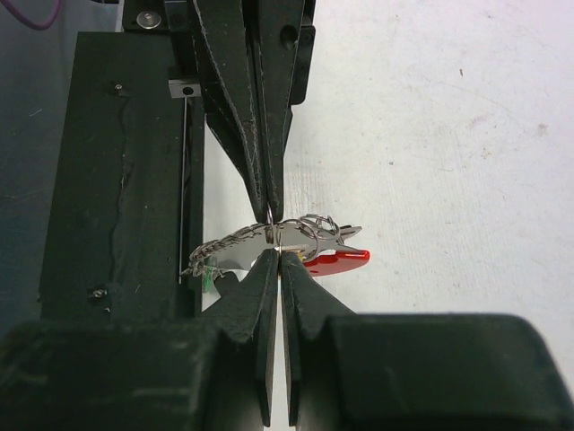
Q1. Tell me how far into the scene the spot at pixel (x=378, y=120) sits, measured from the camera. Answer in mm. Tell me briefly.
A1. 442 mm.

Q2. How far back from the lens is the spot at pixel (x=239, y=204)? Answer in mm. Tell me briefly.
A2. Looks like 390 mm.

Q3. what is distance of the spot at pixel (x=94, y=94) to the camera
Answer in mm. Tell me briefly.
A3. Looks like 413 mm.

